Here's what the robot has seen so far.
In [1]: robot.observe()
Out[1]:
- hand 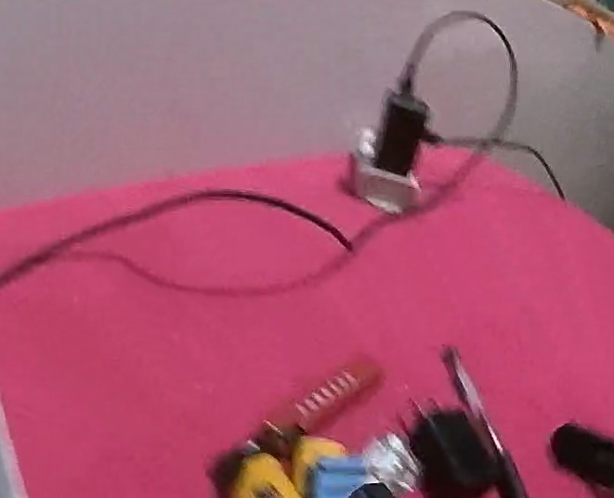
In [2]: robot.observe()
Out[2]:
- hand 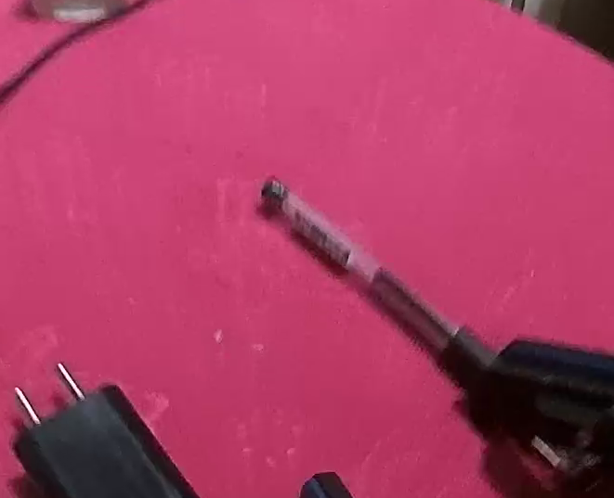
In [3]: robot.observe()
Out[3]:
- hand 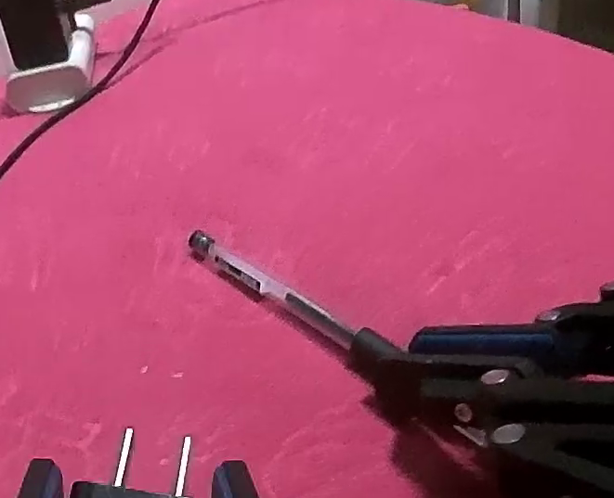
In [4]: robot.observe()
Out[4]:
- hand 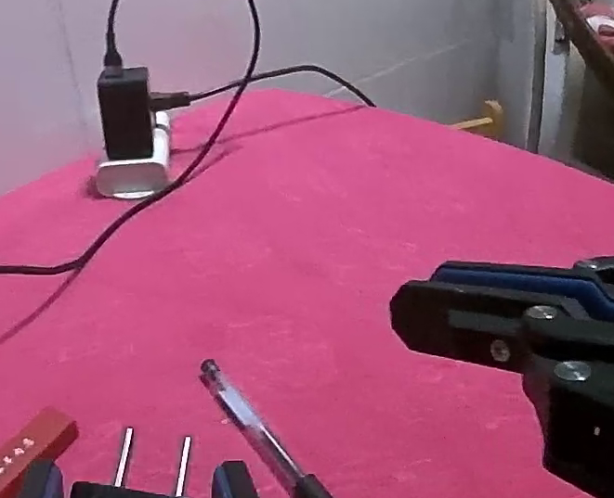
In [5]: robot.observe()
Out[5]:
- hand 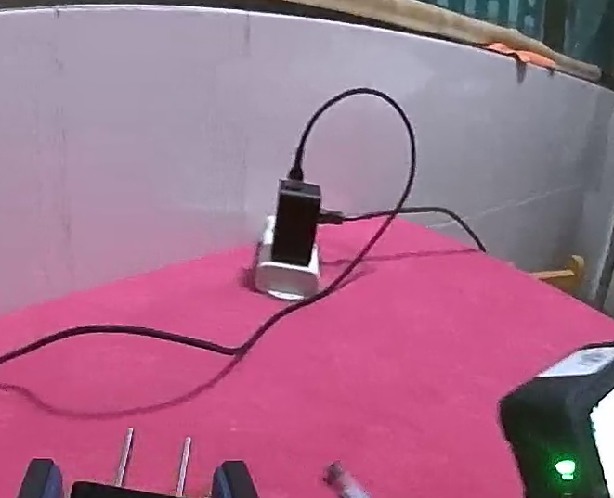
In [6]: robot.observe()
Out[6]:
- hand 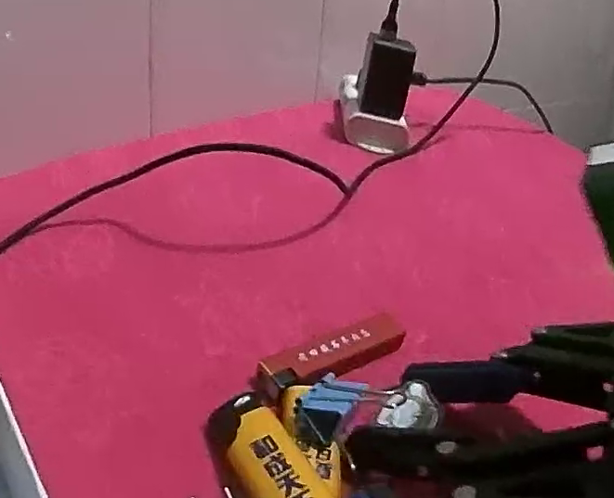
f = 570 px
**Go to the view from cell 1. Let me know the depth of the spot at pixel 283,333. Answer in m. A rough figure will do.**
0.32 meters, roughly.

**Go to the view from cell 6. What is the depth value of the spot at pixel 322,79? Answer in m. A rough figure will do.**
Roughly 0.57 meters.

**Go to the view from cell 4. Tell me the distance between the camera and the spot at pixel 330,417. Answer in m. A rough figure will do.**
I'd say 0.26 meters.

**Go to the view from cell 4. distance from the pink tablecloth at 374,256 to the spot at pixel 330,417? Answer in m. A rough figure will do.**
About 0.14 meters, straight-line.

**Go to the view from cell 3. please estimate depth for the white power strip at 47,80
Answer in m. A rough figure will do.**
Maybe 0.34 meters.

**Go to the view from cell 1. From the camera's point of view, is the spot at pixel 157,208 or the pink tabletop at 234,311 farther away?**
It's the spot at pixel 157,208.

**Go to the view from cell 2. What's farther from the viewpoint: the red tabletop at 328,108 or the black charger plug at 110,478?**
The red tabletop is farther.

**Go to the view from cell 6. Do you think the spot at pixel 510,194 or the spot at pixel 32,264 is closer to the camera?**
I'd say the spot at pixel 32,264.

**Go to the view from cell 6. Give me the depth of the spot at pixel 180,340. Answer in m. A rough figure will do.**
Around 0.26 meters.

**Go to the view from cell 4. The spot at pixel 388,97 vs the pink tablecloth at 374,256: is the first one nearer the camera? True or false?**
False

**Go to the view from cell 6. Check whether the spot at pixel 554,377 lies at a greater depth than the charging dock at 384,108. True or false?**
False

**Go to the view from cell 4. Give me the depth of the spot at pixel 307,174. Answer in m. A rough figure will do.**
It's 0.47 meters away.

